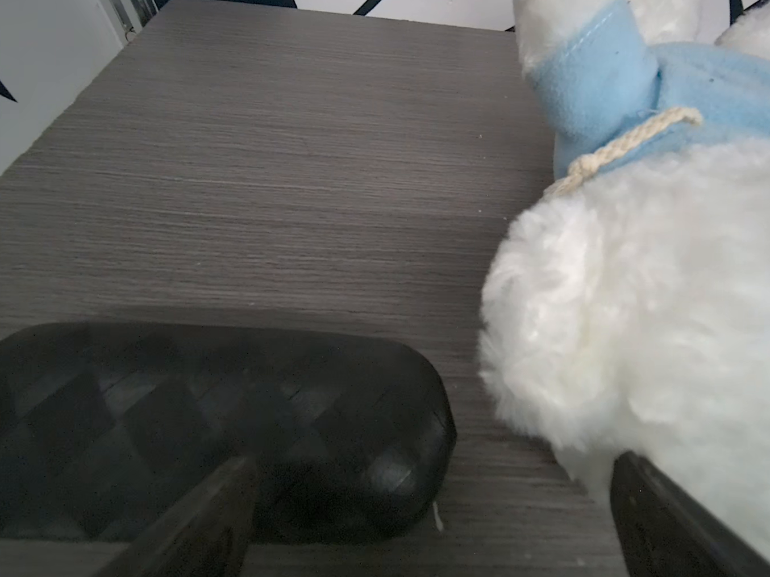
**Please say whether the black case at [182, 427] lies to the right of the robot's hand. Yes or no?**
no

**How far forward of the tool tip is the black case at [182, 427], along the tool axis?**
1.7cm

